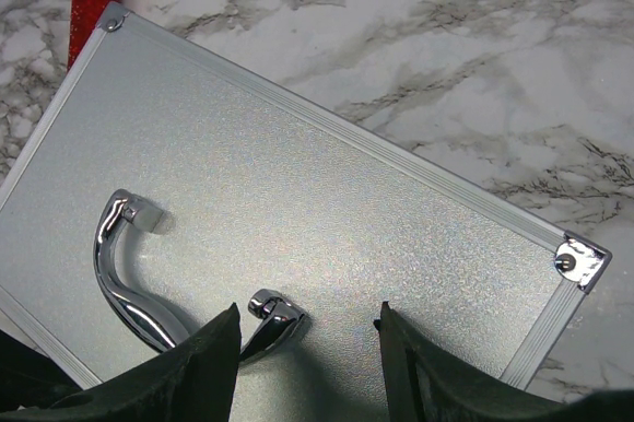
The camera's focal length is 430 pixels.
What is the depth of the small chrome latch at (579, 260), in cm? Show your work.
Physical size ≈ 1.4 cm
Edge pixels: (569, 280), (590, 241)
Size in pixels = √((590 − 569)² + (280 − 241)²) = 44 px
Distance from the camera = focal length × physical size / size in pixels = 430 × 1.4 / 44 = 13.7 cm
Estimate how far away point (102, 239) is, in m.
0.178
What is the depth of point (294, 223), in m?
0.166
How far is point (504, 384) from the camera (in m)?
0.084
